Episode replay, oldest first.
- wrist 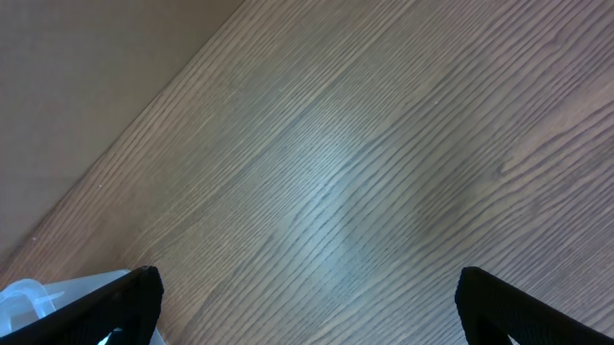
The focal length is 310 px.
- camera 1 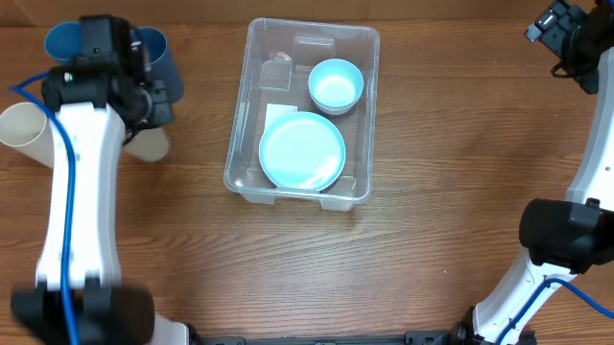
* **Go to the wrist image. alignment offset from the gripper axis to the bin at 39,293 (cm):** 26.0 left / 16.4 down
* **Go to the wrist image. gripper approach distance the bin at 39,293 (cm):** 15.2
